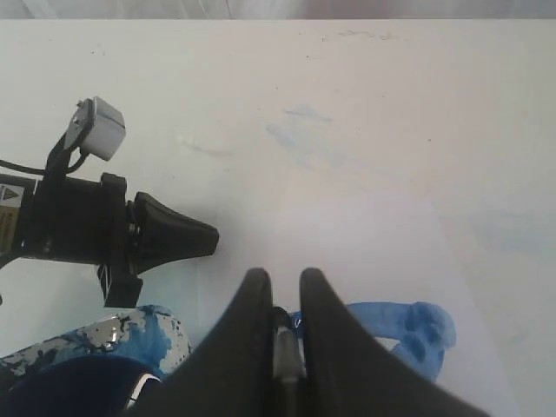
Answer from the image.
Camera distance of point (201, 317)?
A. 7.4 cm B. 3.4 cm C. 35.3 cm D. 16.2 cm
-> C. 35.3 cm
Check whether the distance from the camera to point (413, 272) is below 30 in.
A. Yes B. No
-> A. Yes
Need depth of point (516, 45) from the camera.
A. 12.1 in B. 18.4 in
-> B. 18.4 in
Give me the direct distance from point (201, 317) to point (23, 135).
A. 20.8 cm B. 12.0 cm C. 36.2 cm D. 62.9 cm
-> C. 36.2 cm
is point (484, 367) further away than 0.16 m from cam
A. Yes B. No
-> A. Yes
